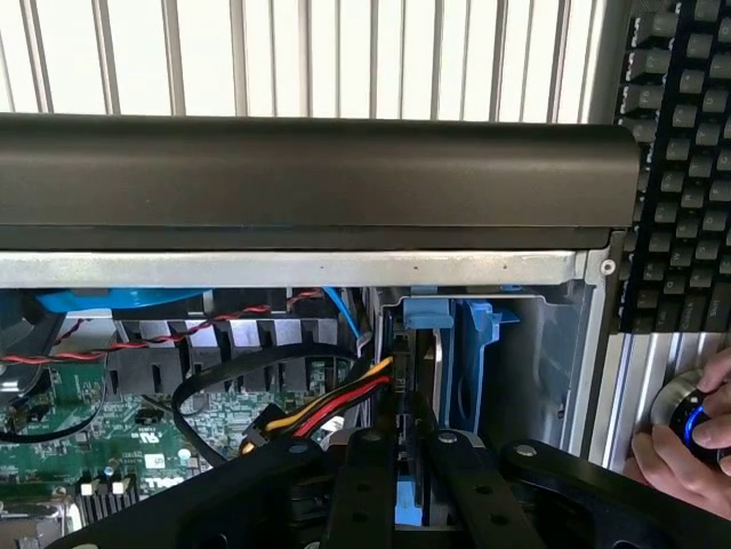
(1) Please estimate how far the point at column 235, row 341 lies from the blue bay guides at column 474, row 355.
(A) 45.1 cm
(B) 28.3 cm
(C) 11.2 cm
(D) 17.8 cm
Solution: C
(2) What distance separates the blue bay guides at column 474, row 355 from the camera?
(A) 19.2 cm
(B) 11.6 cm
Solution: A
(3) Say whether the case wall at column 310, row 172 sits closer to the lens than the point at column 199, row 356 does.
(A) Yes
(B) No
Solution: A
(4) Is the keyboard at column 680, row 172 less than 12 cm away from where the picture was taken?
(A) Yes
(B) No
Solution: B
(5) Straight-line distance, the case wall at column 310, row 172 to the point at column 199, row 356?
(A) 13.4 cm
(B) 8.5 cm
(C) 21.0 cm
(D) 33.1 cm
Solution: A
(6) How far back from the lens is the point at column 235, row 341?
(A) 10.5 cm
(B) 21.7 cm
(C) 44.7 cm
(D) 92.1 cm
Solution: B
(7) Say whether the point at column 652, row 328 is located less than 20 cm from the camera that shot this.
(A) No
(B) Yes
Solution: A
